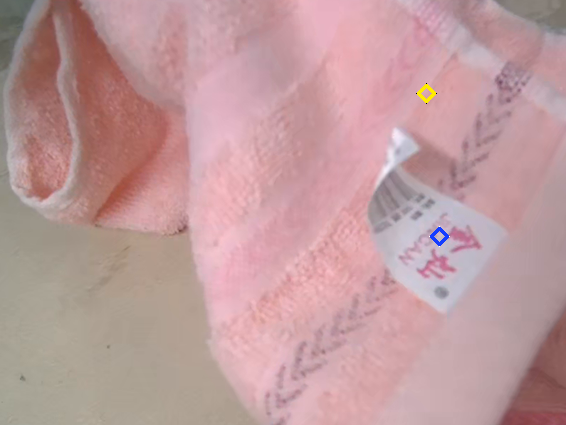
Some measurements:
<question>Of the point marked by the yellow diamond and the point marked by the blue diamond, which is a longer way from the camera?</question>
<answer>point marked by the yellow diamond</answer>
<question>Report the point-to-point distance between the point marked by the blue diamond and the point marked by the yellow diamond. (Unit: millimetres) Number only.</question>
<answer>43</answer>
